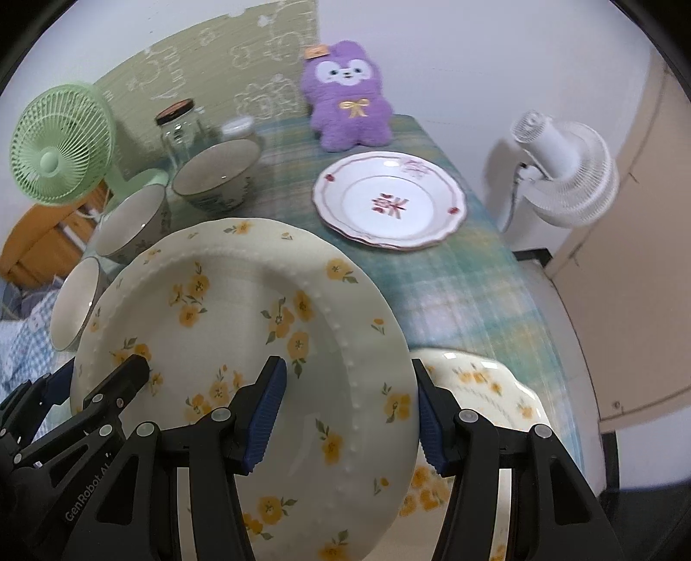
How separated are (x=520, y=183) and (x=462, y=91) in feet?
0.811

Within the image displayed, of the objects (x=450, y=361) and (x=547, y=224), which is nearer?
(x=450, y=361)

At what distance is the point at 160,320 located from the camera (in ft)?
0.442

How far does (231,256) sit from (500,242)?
293 millimetres

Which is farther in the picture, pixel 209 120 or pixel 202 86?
pixel 209 120

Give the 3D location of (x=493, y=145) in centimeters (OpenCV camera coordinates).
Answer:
(40.1, -40.1, 54.6)

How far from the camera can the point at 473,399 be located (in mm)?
165

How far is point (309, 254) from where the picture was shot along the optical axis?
12.4 cm

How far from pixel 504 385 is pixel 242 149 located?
0.398 meters

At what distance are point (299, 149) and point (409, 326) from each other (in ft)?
1.132

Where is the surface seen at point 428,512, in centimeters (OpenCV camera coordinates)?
(6.6, 16.9, 14.9)

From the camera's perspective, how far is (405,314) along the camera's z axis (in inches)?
9.49

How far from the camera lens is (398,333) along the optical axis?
10.3cm

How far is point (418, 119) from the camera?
0.485 meters

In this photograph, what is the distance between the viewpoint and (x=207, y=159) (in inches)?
12.18

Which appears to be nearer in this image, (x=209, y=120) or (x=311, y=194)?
(x=311, y=194)

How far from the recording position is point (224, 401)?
0.120 m

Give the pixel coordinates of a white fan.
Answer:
(562, 172)
